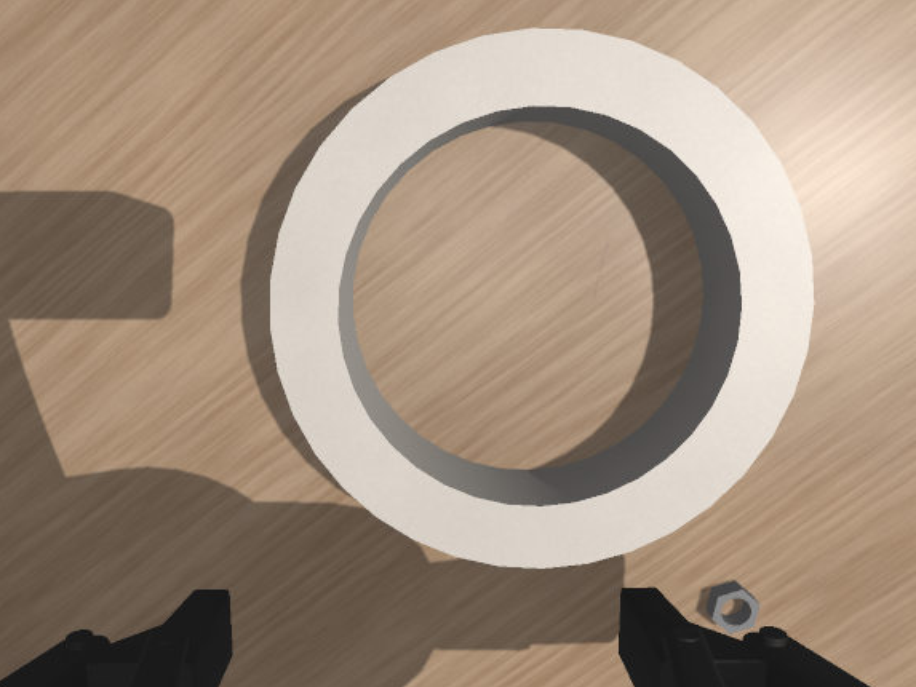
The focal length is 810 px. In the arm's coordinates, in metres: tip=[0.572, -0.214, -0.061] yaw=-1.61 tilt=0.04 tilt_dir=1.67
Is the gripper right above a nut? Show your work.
Nut: pixel (737, 619)
Going straight down, the gripper lands at: (428, 573)
Gap right in the image ≈ 0.071 m
Gap up in the image ≈ -0.009 m
Image right, in the arm's axes = (cos(yaw), sin(yaw)) = (cos(-1.61), sin(-1.61)) = (-0.039, -0.999)
Image up, in the arm's axes = (-sin(yaw), cos(yaw)) = (0.999, -0.039)
Move = gap right * image right + gap up * image up = 0.071 * (-0.039, -0.999) + (-0.009) * (0.999, -0.039) = (-0.012, -0.071) m
New position = tip + move = (0.572, -0.214) + (-0.012, -0.071) = (0.560, -0.285) m
Distance to move = sqrt((-0.012)^2 + (-0.071)^2) = 0.072 m
Lined up (within 0.02 m)? 0.072 >= 0.02, so no
